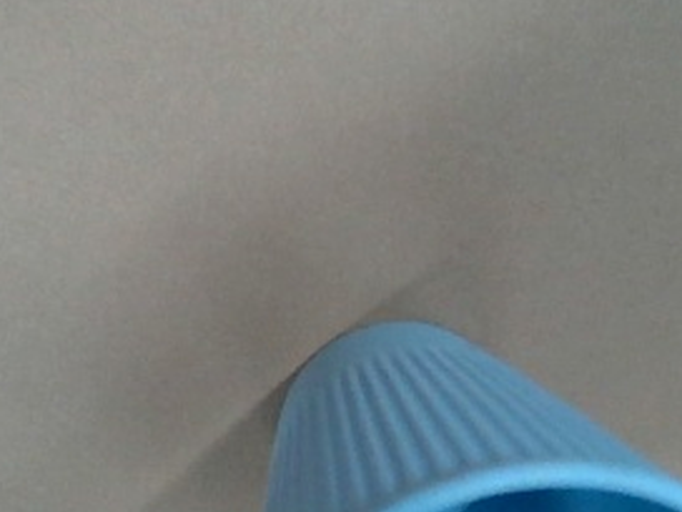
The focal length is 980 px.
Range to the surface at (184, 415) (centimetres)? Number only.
21.7
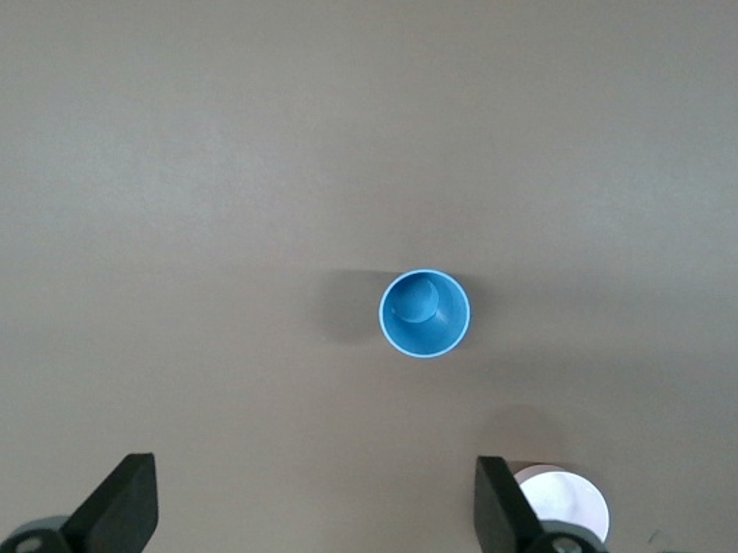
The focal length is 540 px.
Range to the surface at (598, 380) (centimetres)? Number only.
62.0
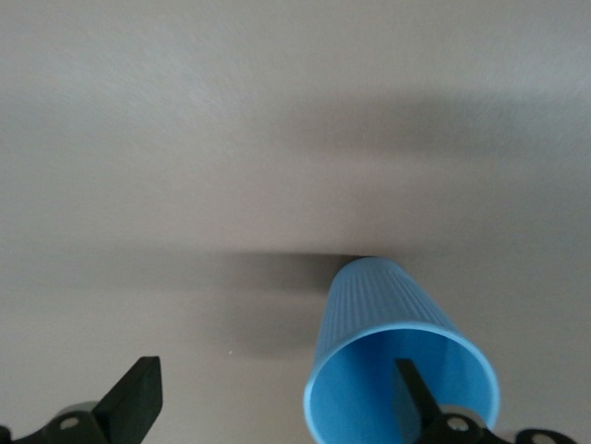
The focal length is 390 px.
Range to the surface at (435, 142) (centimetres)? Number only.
23.3
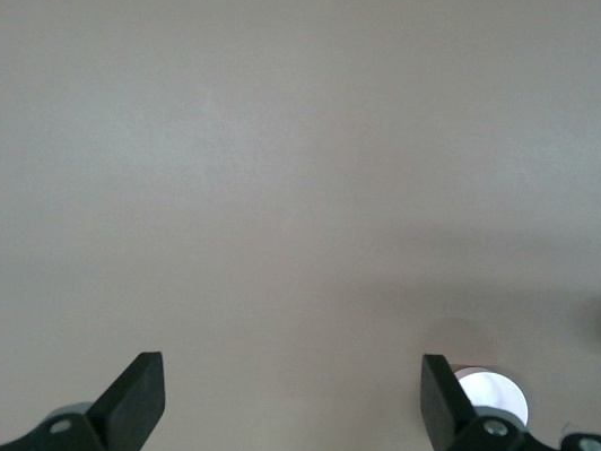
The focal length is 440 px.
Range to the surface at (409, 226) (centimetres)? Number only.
60.0
